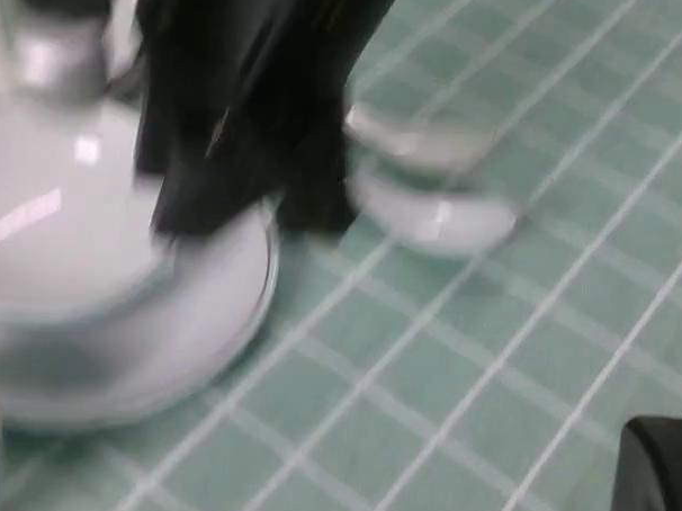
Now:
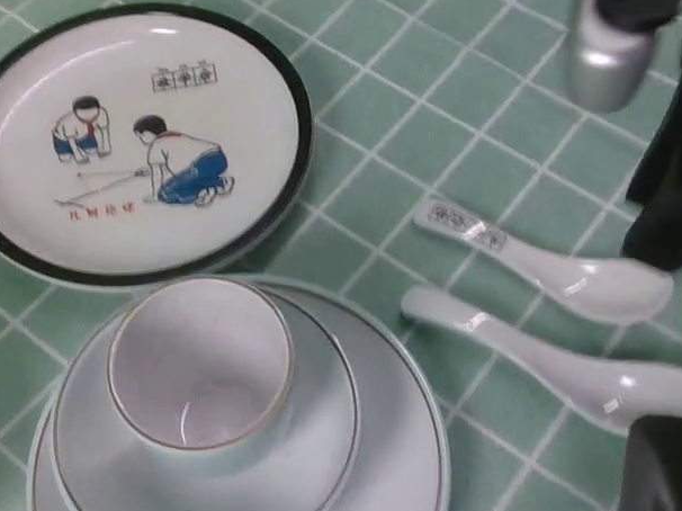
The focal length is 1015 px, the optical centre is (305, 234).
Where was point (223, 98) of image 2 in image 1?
out of view
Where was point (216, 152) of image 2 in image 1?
hidden
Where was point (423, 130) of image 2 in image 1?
hidden
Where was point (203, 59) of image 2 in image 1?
out of view
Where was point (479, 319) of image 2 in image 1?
hidden
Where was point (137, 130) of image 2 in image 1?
hidden
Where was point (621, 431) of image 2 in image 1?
[432, 257]
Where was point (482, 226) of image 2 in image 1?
hidden
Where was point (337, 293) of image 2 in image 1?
hidden
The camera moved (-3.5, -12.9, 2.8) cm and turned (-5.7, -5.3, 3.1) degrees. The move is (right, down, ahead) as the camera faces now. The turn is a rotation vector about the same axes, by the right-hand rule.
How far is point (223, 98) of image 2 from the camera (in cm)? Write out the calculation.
In image 1: out of view, so can't triangulate
Depth ~ 56.5 cm
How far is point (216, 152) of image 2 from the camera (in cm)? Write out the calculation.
In image 1: hidden, so can't triangulate
Depth ~ 54.5 cm
